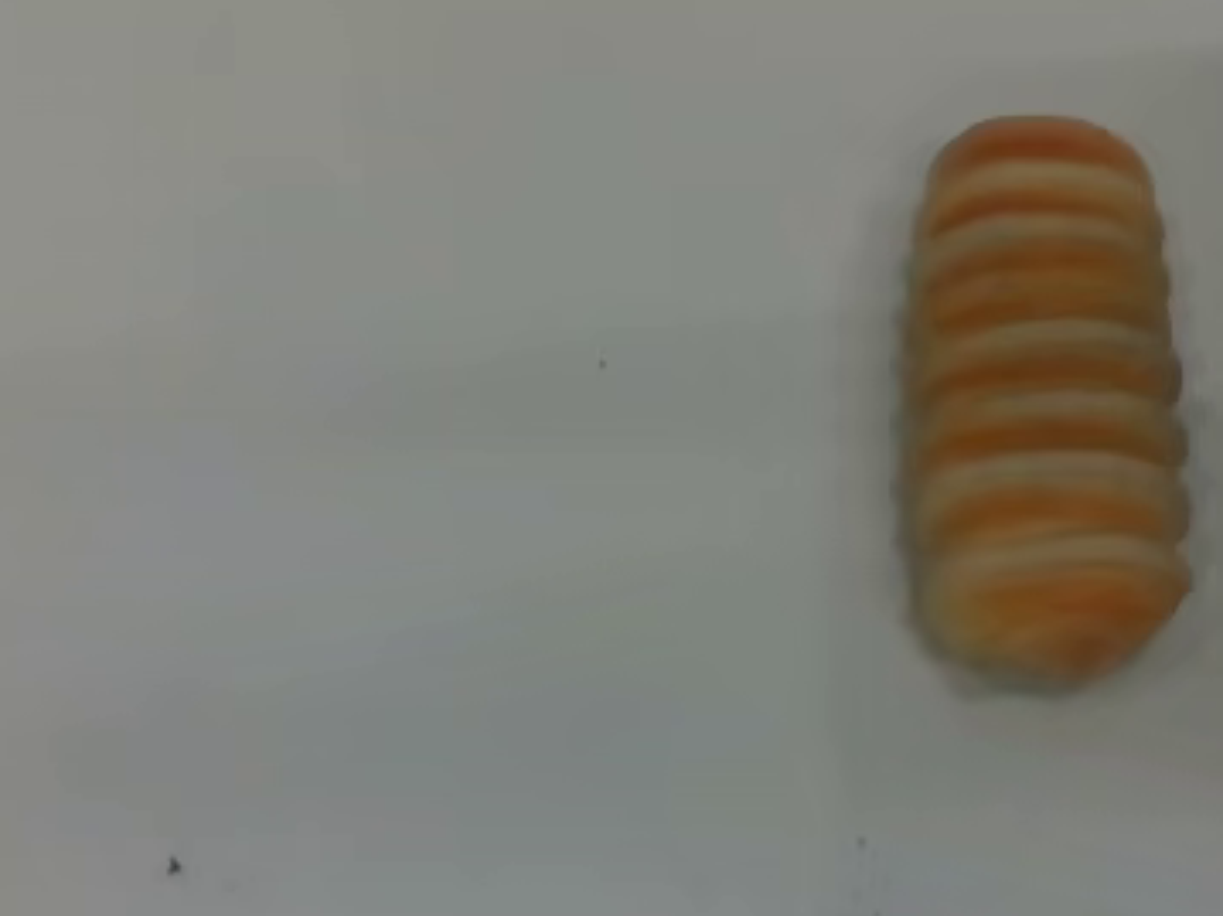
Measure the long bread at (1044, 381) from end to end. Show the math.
Physical size ≈ 14.5 cm
Endpoints: (1044, 117), (1044, 689)
Size in the image = 689 - 117 = 572 px
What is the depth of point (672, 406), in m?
0.521
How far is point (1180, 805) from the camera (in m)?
0.480
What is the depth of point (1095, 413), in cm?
47.8
